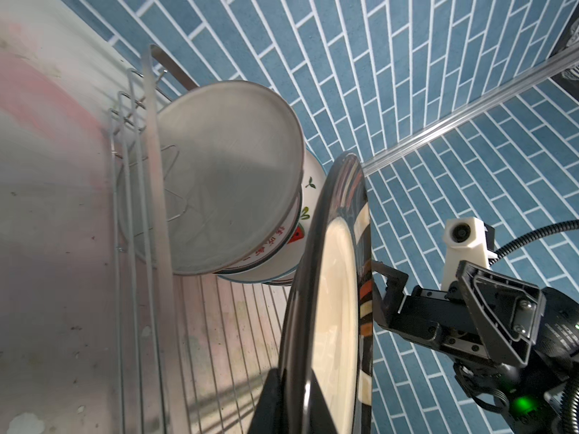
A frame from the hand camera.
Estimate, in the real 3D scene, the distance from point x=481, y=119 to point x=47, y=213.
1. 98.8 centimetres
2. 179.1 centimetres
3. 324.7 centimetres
1

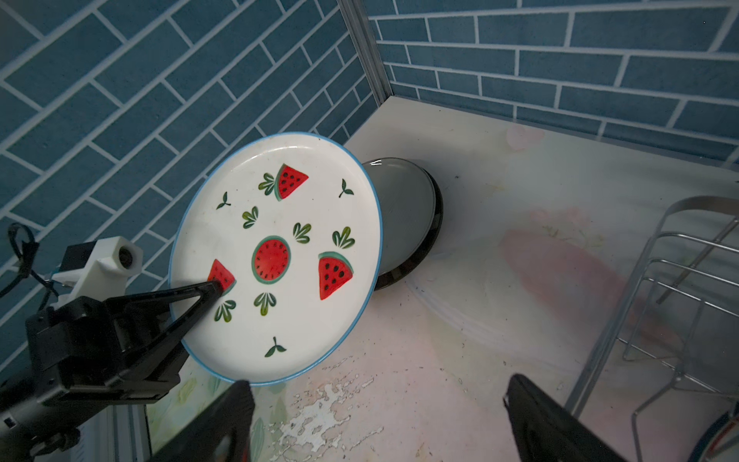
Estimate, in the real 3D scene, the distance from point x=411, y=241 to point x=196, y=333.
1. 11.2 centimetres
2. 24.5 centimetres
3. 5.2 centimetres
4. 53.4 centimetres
2

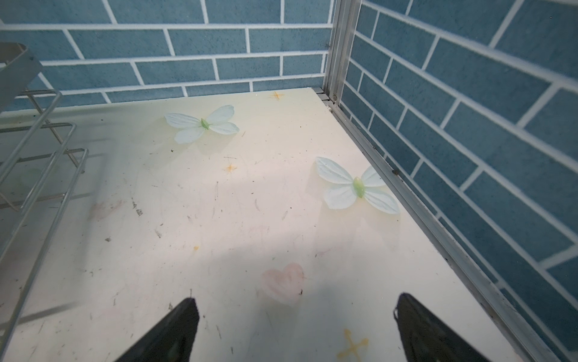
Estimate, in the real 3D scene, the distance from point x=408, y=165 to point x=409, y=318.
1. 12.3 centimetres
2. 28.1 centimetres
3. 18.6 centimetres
2

